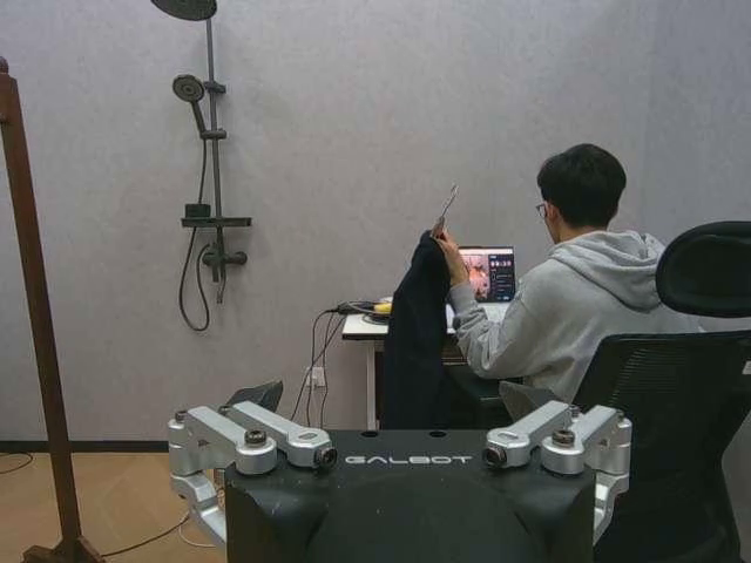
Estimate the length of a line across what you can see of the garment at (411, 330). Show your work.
Physical size ≈ 13.7 cm
Edge pixels: (389, 330), (445, 331)
Size in the image = √((445 - 389)² + (331 - 330)²) = 56 px
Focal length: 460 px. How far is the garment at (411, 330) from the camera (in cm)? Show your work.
Distance from the camera = focal length × physical size / size in the image = 460 × 13.7 / 56 = 112.5 cm
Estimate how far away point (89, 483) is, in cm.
199.3
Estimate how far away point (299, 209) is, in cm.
202.2
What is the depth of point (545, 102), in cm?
192.6
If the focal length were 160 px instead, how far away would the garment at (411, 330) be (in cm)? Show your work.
Distance from the camera = focal length × physical size / size in the image = 160 × 13.7 / 56 = 39.1 cm
